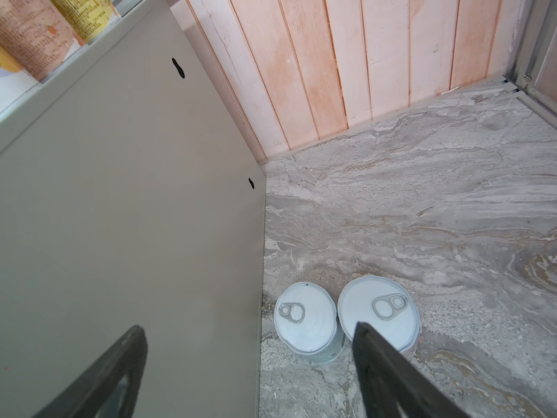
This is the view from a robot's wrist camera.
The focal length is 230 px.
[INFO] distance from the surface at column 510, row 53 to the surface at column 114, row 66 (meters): 0.627
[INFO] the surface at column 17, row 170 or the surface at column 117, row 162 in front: surface at column 17, row 170
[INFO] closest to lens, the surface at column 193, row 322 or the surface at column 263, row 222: surface at column 193, row 322
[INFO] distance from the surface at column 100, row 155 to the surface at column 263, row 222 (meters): 0.319
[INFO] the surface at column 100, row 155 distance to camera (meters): 0.158
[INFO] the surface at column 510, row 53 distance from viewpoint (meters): 0.469
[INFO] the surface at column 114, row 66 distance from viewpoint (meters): 0.186
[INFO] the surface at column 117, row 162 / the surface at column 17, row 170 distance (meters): 0.065
